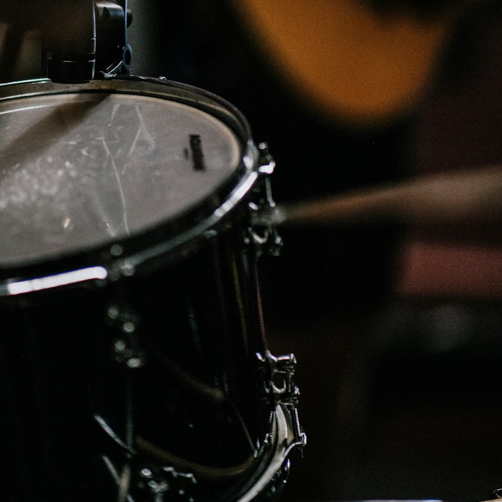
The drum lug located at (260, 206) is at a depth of 90.0 cm.
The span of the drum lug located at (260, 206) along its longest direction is 7.1 cm.
